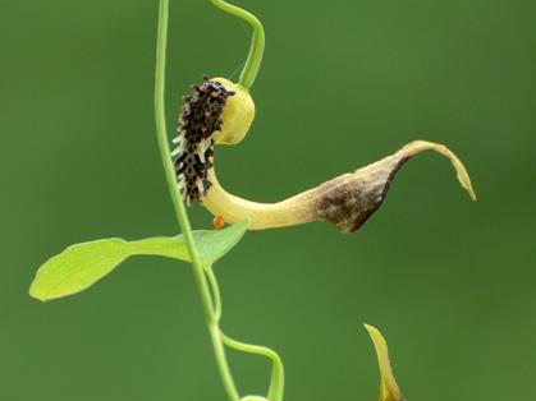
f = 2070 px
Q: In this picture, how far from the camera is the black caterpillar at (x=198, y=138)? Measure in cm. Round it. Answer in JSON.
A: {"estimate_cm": 30}
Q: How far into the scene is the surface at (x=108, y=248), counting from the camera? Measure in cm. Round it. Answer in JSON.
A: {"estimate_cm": 30}
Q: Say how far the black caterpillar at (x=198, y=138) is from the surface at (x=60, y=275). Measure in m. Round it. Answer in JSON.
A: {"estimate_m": 0.03}
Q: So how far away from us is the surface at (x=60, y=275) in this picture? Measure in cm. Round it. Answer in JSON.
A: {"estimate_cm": 31}
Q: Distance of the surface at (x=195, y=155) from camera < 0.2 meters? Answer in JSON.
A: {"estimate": false}
